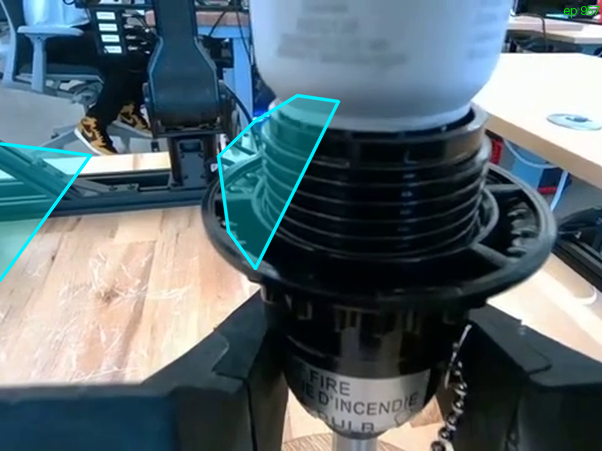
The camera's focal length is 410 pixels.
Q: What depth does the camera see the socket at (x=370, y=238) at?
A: Approx. 6.5 cm
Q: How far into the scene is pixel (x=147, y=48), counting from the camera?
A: Approx. 113.3 cm
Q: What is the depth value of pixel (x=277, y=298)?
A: Approx. 7.2 cm
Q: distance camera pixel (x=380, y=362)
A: Approx. 7.2 cm
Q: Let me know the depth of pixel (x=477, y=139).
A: Approx. 6.4 cm
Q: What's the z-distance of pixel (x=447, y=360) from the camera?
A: Approx. 7.9 cm
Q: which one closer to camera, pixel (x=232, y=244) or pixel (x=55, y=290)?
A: Pixel (x=232, y=244)
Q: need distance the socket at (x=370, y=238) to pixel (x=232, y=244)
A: Approx. 2.3 cm
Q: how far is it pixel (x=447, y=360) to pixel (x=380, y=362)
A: Approx. 1.6 cm
